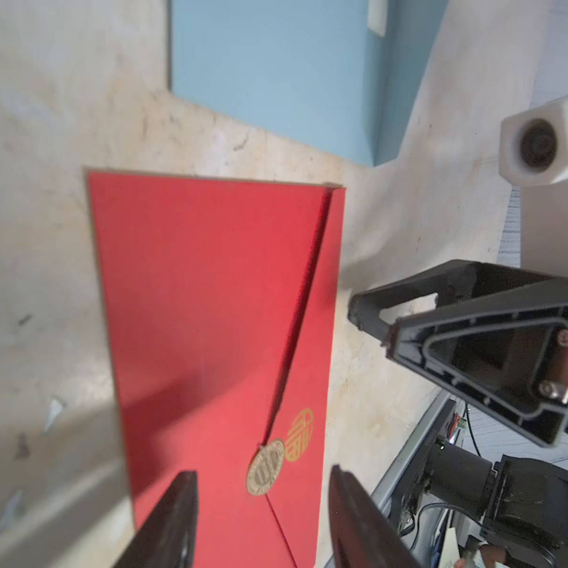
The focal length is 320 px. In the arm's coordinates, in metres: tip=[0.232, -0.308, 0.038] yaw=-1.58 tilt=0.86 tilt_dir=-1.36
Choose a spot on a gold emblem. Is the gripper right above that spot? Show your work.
Gold emblem: pixel (265, 466)
Spot straight below the gripper: (202, 440)
Gap right in the image ≈ 0.033 m
Gap up in the image ≈ -0.033 m
Image right, in the arm's axes = (cos(yaw), sin(yaw)) = (cos(-1.58), sin(-1.58)) = (-0.009, -1.000)
Image up, in the arm's axes = (-sin(yaw), cos(yaw)) = (1.000, -0.009)
Move = gap right × image right + gap up × image up = 0.033 × (-0.009, -1.000) + (-0.033) × (1.000, -0.009) = (-0.033, -0.033) m
Goal = tip + move = (0.232, -0.308) + (-0.033, -0.033) = (0.199, -0.341) m
Length of the move = √((-0.033)² + (-0.033)²) = 0.047 m
Lined up (within 0.02 m)? 0.047 ≥ 0.02, so no
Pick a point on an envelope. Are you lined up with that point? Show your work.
Envelope: pixel (218, 255)
Spot straight below the gripper: (202, 440)
Gap right in the image ≈ 0.008 m
Gap up in the image ≈ 0.060 m
Image right, in the arm's axes = (cos(yaw), sin(yaw)) = (cos(-1.58), sin(-1.58)) = (-0.009, -1.000)
Image up, in the arm's axes = (-sin(yaw), cos(yaw)) = (1.000, -0.009)
Move = gap right × image right + gap up × image up = 0.008 × (-0.009, -1.000) + 0.060 × (1.000, -0.009) = (0.060, -0.009) m
Goal = tip + move = (0.232, -0.308) + (0.060, -0.009) = (0.292, -0.317) m
Length of the move = √(0.060² + (-0.009)²) = 0.061 m
Lined up (within 0.02 m)? 0.061 ≥ 0.02, so no
